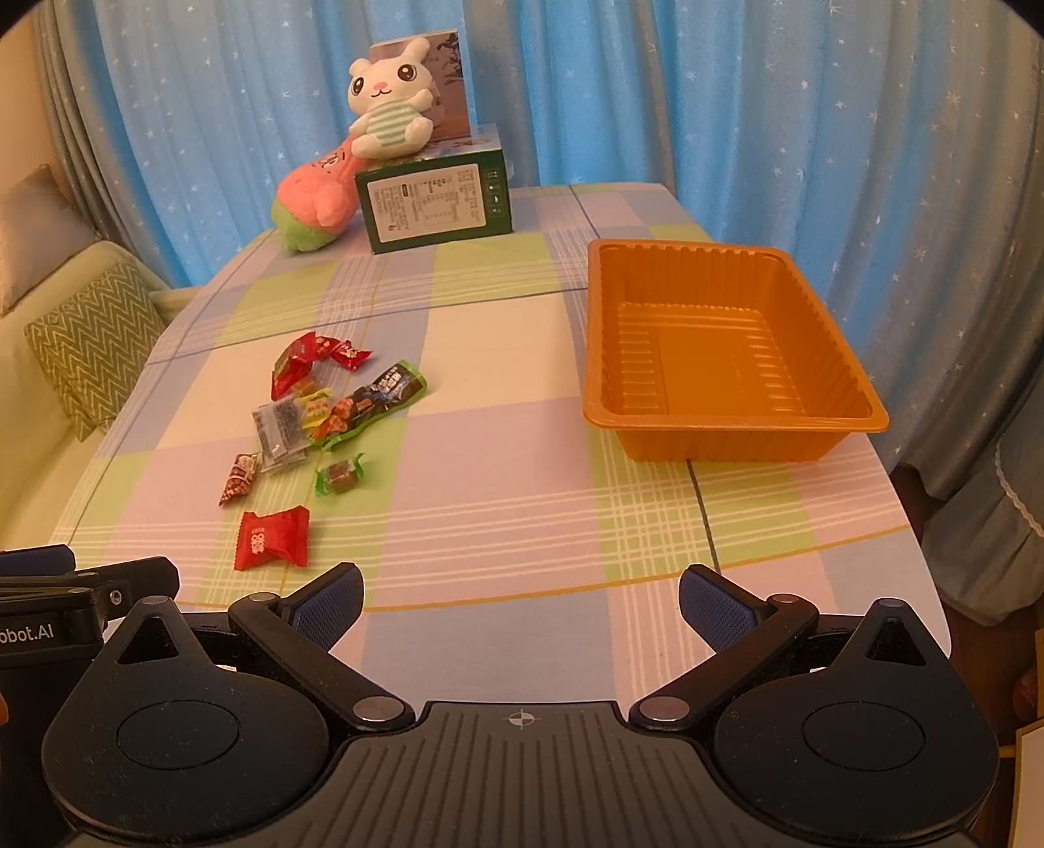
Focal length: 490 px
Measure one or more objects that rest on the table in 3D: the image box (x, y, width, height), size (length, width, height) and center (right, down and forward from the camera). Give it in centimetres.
red snack packet: [234, 506, 75, 65], [6.0, 4.2, 2.4], [-18.0, 8.0, 31.3] cm

